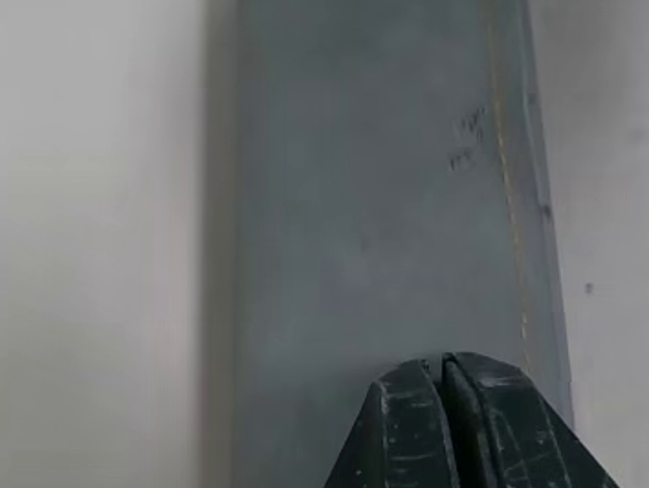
1. What's the distance to the point at (629, 195) from the camera position, in centimeters?
Its depth is about 13.5 centimetres.
2. What's the distance to the point at (63, 301) from the camera position, in centimeters?
Its depth is about 14.4 centimetres.
3. What's the distance to the point at (565, 343) from the camera position, in centimeters?
Its depth is about 11.3 centimetres.
4. What's the distance to the point at (286, 4) from the camera position, in centimeters?
Its depth is about 12.6 centimetres.
